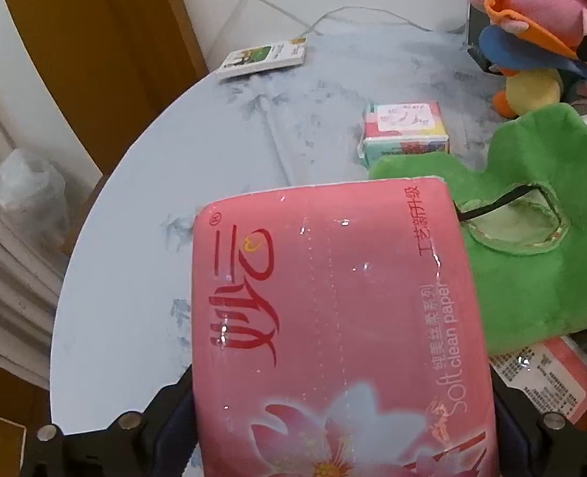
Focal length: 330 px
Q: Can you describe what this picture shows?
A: A pink pack of soft paper is held up close to the camera above a pale, rounded table with a green fabric item, small packs and a colourful toy on it.
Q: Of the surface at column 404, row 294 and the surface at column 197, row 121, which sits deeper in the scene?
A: surface at column 197, row 121
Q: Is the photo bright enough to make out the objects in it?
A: Yes, the scene is lit well enough to see the objects clearly.
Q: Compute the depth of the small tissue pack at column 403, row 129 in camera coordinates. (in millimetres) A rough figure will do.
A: 284
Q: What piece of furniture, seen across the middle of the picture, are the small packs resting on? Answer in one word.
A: Table
